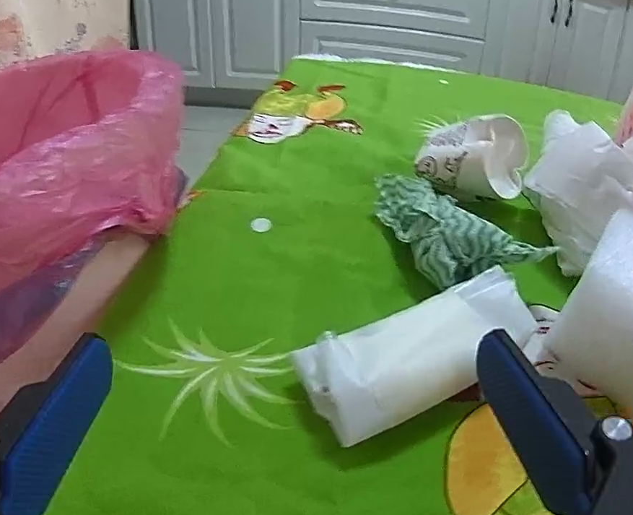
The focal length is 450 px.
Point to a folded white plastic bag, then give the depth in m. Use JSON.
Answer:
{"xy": [411, 351], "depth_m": 0.156}

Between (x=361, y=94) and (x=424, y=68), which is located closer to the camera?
(x=361, y=94)

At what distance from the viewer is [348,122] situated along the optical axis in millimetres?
360

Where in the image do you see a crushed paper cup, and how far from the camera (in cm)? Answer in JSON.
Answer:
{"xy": [477, 156], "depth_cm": 23.1}

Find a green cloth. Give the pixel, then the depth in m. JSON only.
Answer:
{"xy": [441, 227], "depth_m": 0.206}

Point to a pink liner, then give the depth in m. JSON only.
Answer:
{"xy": [9, 200], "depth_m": 0.126}

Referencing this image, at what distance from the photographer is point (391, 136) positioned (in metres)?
0.341

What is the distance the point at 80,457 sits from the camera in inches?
5.54

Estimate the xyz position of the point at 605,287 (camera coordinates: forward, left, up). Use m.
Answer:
(0.143, -0.109, -0.014)

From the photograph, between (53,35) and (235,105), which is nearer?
(53,35)

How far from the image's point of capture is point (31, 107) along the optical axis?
0.293m

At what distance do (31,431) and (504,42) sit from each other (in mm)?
1809

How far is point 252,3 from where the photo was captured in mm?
1552

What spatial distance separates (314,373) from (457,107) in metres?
0.335

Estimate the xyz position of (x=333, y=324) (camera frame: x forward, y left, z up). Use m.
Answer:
(0.197, -0.007, -0.030)

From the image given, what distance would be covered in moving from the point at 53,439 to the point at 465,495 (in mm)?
132

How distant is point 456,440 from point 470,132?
17.2 centimetres

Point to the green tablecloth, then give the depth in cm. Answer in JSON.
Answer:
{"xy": [260, 496], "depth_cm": 13.8}

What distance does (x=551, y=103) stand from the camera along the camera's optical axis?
432 millimetres

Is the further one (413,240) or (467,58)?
(467,58)

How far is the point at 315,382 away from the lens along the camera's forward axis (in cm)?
15.4

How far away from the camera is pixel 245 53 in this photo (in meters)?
1.703
